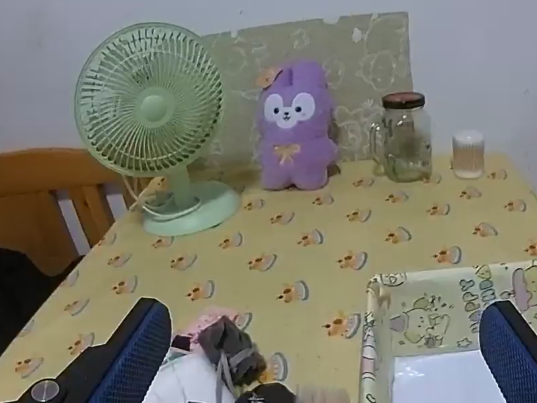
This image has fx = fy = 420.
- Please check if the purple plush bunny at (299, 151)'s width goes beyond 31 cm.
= No
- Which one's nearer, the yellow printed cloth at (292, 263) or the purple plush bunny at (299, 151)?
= yellow printed cloth
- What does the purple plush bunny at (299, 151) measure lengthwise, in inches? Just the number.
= 9.1
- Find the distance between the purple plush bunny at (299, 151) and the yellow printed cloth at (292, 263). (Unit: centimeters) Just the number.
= 23.7
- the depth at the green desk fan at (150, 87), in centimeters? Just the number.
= 50.2
